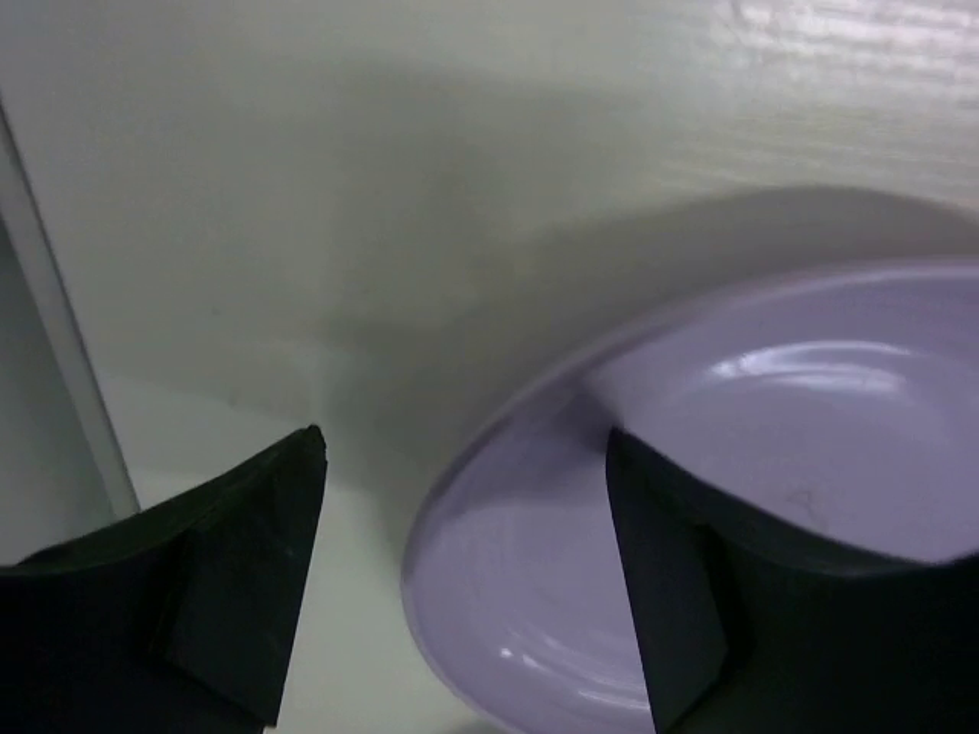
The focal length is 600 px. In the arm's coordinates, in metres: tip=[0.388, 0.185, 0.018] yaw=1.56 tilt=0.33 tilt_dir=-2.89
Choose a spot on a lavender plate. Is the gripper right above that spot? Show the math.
Lavender plate: pixel (817, 396)
Where the gripper would land: (468, 442)
Offset right in the picture: about 0.081 m
Offset up in the picture: about 0.016 m
Picture right, in the arm's axes = (cos(yaw), sin(yaw)) = (cos(1.56), sin(1.56)) = (0.011, 1.000)
Picture up, in the arm's axes = (-sin(yaw), cos(yaw)) = (-1.000, 0.011)
Move = offset right * picture right + offset up * picture up = 0.081 * (0.011, 1.000) + 0.016 * (-1.000, 0.011) = (-0.015, 0.081) m
Goal = tip + move = (0.388, 0.185) + (-0.015, 0.081) = (0.373, 0.266) m
Distance to move = sqrt((-0.015)^2 + 0.081^2) = 0.082 m
Lined up (within 0.02 m)? 0.082 >= 0.02, so no
